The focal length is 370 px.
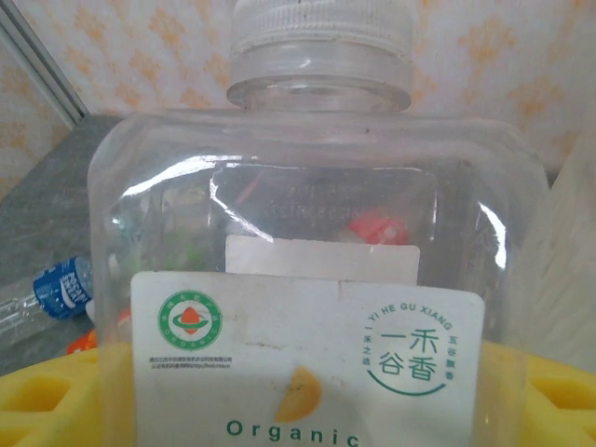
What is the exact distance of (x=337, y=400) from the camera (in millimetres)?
60

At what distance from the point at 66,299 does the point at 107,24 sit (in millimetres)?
417

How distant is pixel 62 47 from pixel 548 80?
73.4cm

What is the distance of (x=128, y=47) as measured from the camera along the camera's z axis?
1.877ft

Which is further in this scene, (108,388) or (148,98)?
(148,98)

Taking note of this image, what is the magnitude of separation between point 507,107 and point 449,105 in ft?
0.23

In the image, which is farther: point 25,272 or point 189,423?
point 25,272

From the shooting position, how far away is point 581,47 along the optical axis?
382mm

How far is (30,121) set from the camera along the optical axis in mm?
657

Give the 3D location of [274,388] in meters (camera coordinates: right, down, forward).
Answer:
(-0.005, 0.028, 0.060)

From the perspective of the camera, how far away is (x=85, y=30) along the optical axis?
22.56 inches

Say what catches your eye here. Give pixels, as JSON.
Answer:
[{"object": "clear white-label bottle", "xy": [307, 307]}]

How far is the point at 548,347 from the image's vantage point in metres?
0.27

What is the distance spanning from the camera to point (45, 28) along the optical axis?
59.5 centimetres

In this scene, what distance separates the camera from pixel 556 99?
16.91 inches

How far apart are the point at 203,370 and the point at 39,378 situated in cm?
3.5

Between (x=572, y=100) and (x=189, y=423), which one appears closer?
(x=189, y=423)

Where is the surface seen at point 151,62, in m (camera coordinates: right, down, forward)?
(-0.242, -0.254, 0.581)
